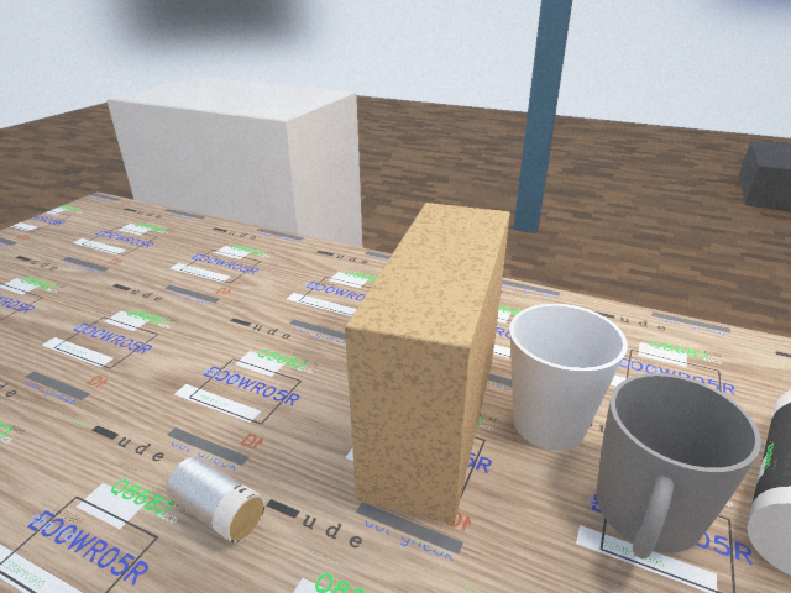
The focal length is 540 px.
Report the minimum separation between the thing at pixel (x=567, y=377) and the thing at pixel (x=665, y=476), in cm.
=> 1.2 centimetres.
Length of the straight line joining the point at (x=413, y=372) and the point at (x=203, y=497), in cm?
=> 16.8 centimetres.
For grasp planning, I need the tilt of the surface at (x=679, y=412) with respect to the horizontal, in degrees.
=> 86°.
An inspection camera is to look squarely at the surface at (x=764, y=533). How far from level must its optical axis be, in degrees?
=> 0°.
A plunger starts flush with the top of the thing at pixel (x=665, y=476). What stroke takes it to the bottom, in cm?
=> 8.4 centimetres.
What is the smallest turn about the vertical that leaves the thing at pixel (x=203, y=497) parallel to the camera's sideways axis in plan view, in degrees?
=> 33°.
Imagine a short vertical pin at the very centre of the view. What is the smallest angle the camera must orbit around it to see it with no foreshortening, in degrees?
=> 32°.
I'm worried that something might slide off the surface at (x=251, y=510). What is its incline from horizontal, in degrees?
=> 90°.
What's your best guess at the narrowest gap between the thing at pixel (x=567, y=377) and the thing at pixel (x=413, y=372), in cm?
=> 1.5 centimetres.
